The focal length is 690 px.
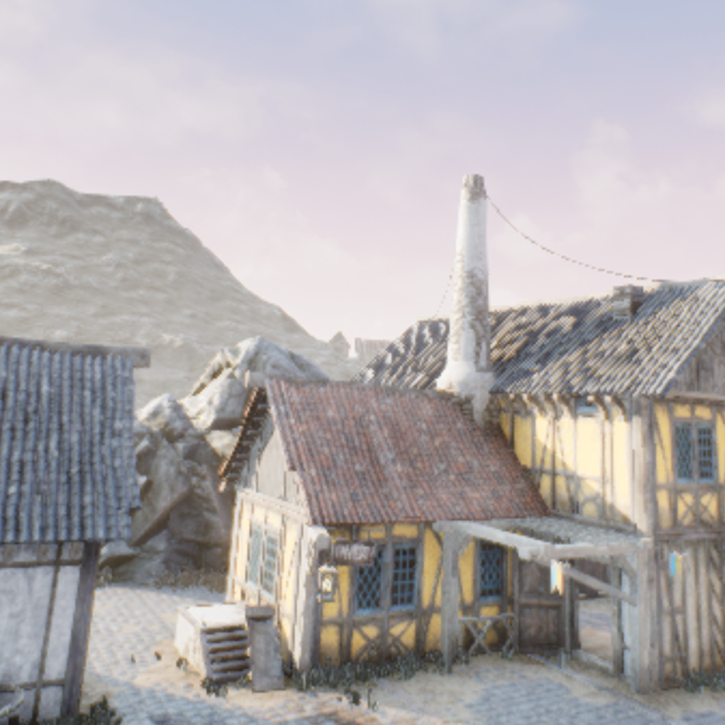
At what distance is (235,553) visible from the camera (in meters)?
17.9

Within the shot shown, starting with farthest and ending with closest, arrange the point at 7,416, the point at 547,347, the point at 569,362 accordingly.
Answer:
the point at 547,347, the point at 569,362, the point at 7,416

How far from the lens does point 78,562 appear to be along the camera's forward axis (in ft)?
40.1

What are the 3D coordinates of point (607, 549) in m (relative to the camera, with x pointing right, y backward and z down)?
(4.96, -14.80, 3.64)

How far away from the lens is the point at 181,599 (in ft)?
64.5

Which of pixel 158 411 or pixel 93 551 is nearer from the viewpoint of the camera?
pixel 93 551

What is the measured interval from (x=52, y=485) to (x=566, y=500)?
452 inches

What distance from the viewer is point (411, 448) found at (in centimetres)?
1737

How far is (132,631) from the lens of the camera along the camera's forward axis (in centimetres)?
1688

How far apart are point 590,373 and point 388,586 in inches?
263

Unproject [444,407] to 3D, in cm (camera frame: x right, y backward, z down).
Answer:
(219, -1892, 108)

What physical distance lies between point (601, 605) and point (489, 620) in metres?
6.61

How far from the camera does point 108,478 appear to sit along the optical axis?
482 inches

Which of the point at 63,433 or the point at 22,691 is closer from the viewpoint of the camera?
the point at 22,691

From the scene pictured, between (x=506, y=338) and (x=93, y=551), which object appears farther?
(x=506, y=338)

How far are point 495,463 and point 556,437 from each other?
1659mm

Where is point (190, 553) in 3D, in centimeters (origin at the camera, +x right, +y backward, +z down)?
(-519, -2207, 557)

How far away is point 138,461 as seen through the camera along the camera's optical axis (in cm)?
2261

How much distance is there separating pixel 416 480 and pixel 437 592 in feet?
7.83

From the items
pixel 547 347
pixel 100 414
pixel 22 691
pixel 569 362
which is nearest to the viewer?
pixel 22 691

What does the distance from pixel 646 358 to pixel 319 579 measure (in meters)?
8.69

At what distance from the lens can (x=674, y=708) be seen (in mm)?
14591

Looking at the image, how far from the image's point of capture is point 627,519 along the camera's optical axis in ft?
52.0
